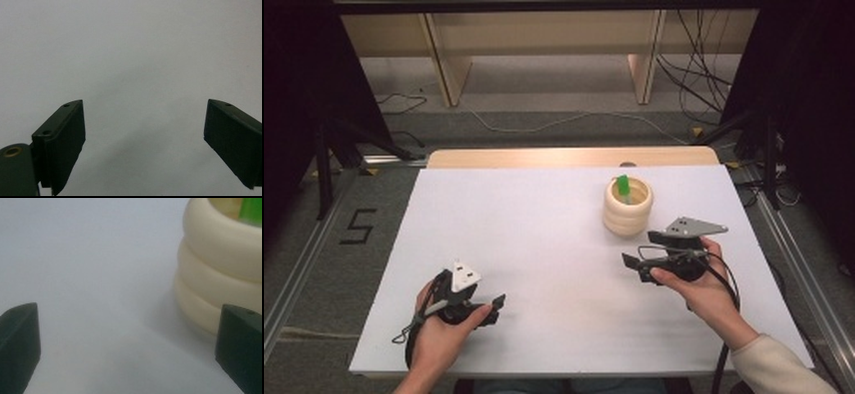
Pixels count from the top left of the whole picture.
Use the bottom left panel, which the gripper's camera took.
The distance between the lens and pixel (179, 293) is 0.22 m.
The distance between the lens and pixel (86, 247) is 0.31 m.
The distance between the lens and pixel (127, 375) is 0.20 m.
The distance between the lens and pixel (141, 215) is 0.35 m.
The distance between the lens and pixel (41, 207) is 0.38 m.
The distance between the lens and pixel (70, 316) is 0.24 m.
